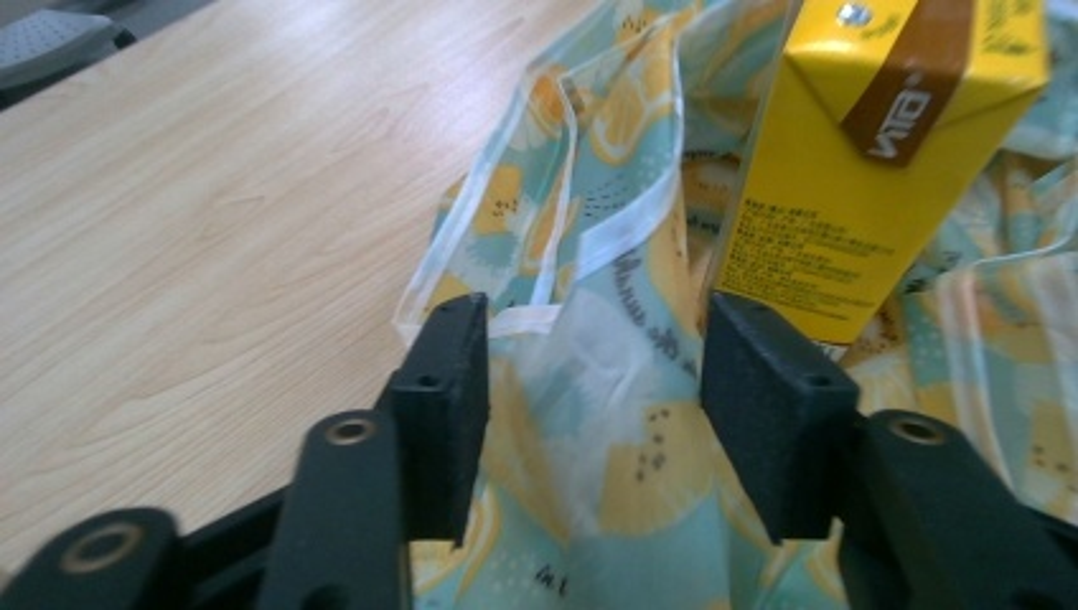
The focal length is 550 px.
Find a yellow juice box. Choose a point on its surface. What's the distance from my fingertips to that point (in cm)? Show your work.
Where the fingertips would meet: pixel (586, 342), depth ≈ 11.4 cm
Yellow juice box: pixel (911, 77), depth ≈ 9.2 cm
Forward = object depth − fingertip depth = 9.2 − 11.4 = -2.2 cm
Right of the fingertips ≈ 5.3 cm
Down from the fingertips ≈ -4.6 cm
Distance = √(forward² + right² + down²) = √((-2.2)² + 5.3² + (-4.6)²) = 7.4 cm
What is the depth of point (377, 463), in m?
0.064
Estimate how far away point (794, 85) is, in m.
0.101
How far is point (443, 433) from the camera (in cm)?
7.6
